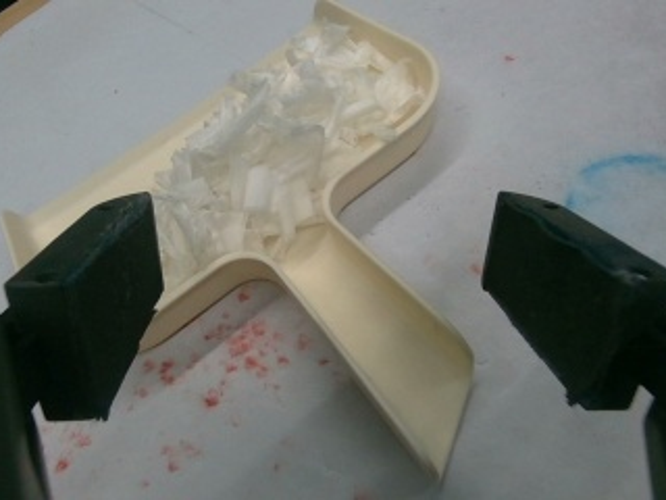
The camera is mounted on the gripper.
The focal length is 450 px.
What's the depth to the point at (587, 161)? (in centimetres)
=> Somewhere near 15.8 cm.
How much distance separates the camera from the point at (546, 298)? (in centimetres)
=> The camera is 8.7 cm from the point at (546, 298).
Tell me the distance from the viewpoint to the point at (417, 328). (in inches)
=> I'd estimate 5.5 in.
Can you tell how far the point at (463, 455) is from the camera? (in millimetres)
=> Close to 120 mm.
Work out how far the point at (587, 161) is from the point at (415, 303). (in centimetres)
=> Close to 7.9 cm.
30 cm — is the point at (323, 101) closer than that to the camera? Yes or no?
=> yes
